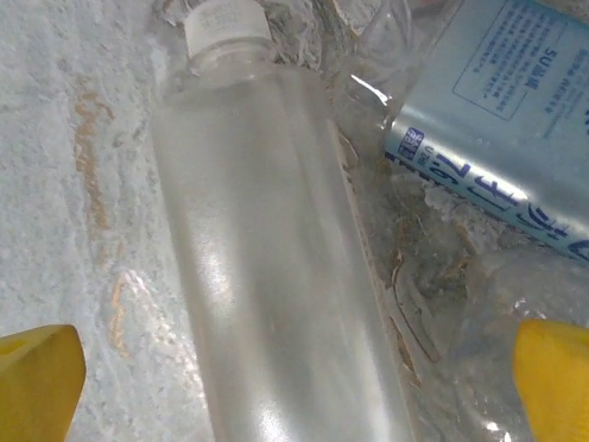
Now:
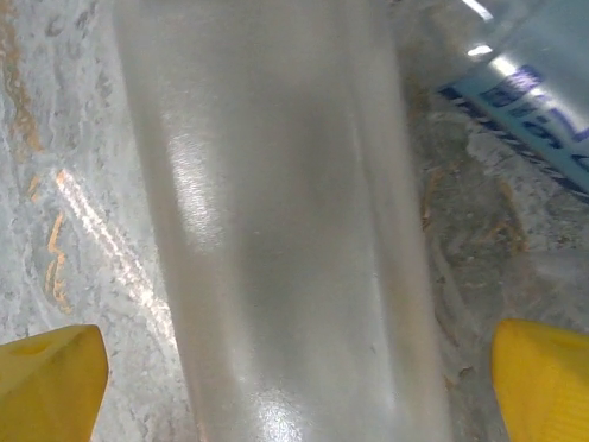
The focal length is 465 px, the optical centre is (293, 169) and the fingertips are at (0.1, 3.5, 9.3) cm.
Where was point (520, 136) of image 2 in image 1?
[437, 179]
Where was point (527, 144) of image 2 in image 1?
[445, 185]
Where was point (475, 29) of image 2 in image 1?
[377, 108]
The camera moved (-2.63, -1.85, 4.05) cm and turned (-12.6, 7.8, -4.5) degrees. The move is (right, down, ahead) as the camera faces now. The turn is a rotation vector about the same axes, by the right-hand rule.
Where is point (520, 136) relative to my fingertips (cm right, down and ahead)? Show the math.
Match in image 1: (437, 179)
Lens distortion: small
Without the rotation = (437, 179) rotated by (12.6, -7.8, 4.5) degrees = (374, 86)
Parallax in x = 374 − 520 = -146 px
Pixels from centre = 374 − 293 = 81 px
Depth = (focal length × move right − pixels from centre × move ahead) ÷ parallax = (465 × (-2.63) − 81 × 4.05) ÷ (-146) = (-1222.95 − 328.05) ÷ (-146) = -1551 ÷ (-146) = 10.6 cm
Right of the camera = (x − centre x) × depth ÷ focal length = (520 − 293) × 10.6 ÷ 465 = 5.2 cm
Down from the camera = (y − centre y) × depth ÷ focal length = (136 − 169) × 10.6 ÷ 465 = -0.8 cm
From the fingertips = (right, down, depth) − fingertips = (5.2, -0.8, 10.6) − (0.1, 3.5, 9.3) = (5.1, -4.3, 1.3) cm
Between the fingers? no
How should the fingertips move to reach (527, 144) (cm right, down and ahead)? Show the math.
Match in image 1: (445, 185)
Lens distortion: small
Without the rotation = (445, 185) rotated by (12.6, -7.8, 4.5) degrees = (381, 92)
Parallax in x = 381 − 527 = -146 px
Pixels from centre = 381 − 293 = 88 px
Depth = (focal length × move right − pixels from centre × move ahead) ÷ parallax = (465 × (-2.63) − 88 × 4.05) ÷ (-146) = (-1222.95 − 356.4) ÷ (-146) = -1579.35 ÷ (-146) = 10.8 cm
Right of the camera = (x − centre x) × depth ÷ focal length = (527 − 293) × 10.8 ÷ 465 = 5.4 cm
Down from the camera = (y − centre y) × depth ÷ focal length = (144 − 169) × 10.8 ÷ 465 = -0.6 cm
From the fingertips = (right, down, depth) − fingertips = (5.4, -0.6, 10.8) − (0.1, 3.5, 9.3) = (5.3, -4.1, 1.5) cm
Between the fingers? no
